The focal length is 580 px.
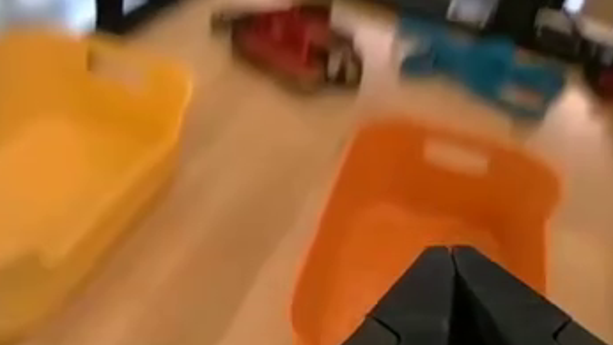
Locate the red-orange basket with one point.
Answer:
(424,234)

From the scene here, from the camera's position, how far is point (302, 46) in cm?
57.1

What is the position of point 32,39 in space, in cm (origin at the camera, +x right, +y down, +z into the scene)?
(-18.7, -9.2, 42.3)

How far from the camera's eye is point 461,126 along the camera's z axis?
533mm

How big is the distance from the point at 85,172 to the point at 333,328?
210 mm

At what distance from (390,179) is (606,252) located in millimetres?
185

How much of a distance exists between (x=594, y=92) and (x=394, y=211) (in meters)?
0.347

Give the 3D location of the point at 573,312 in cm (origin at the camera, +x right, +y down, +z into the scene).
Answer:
(18.5, 9.7, 37.6)

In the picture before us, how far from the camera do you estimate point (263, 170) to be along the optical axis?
1.490ft

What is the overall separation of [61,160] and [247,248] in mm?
151

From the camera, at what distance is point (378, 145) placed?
15.48 inches

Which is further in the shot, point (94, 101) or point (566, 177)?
point (566, 177)

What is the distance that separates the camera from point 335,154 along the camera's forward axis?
0.480 m

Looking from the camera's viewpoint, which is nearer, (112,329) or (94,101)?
(112,329)

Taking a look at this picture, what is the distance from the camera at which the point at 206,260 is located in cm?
38.1

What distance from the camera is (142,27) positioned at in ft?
1.957

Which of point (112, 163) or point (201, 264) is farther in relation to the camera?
point (112, 163)

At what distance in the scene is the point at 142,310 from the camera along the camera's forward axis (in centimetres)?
34.9
